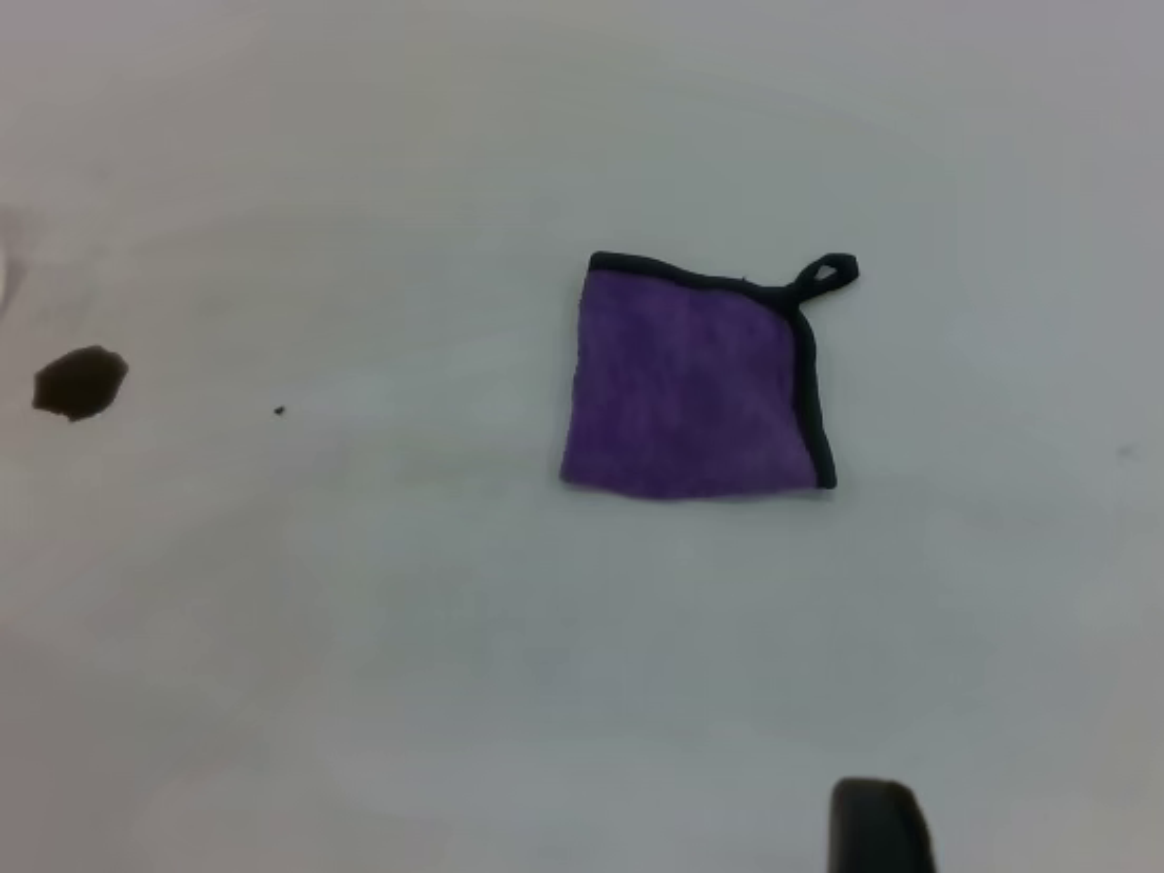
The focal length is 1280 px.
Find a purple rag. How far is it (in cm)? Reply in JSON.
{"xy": [696, 395], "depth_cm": 56.0}
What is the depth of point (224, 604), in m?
0.520
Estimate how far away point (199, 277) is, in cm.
60.6
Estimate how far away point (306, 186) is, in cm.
63.5
